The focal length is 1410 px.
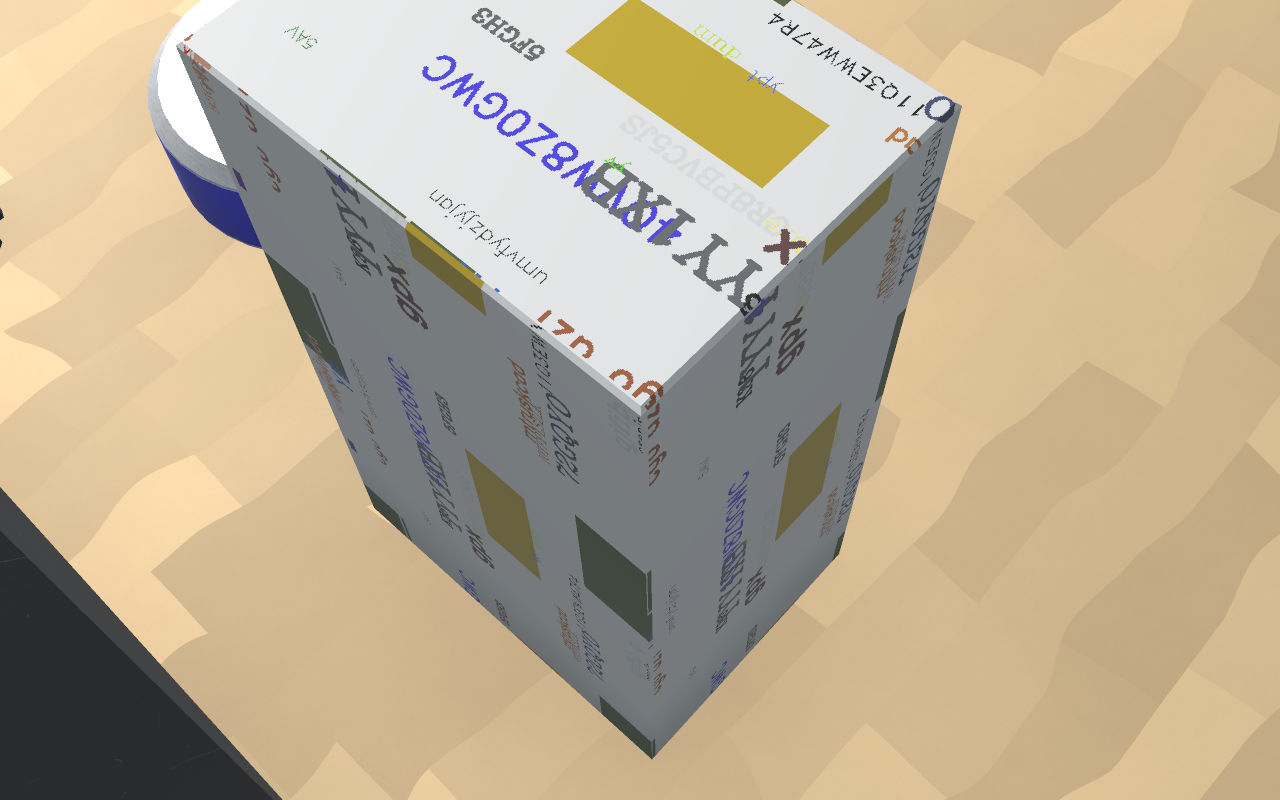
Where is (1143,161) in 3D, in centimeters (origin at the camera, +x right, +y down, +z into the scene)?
(14.6, -6.9, 40.9)

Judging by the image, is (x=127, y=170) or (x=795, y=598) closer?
(x=795, y=598)

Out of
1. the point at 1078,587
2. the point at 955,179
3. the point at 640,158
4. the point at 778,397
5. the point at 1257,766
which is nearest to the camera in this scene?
the point at 640,158

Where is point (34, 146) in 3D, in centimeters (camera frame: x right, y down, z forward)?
(-18.0, -7.5, 41.8)

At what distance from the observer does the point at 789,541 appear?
0.970ft

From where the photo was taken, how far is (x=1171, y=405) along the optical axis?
14.54 inches

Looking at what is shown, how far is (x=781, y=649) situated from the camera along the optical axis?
1.111ft

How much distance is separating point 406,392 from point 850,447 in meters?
0.09

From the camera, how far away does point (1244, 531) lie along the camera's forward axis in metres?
0.35

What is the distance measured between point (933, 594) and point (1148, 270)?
11.7cm

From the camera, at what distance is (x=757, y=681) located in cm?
33.5

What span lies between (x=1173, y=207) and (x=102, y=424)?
0.30 metres

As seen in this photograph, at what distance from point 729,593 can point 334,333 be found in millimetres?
93

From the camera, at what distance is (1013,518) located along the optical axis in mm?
354

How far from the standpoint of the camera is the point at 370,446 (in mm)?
310

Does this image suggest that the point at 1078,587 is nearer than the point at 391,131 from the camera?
No

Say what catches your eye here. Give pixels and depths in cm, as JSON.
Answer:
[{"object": "box", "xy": [591, 296], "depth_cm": 18.8}]

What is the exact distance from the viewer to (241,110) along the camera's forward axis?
0.21 metres
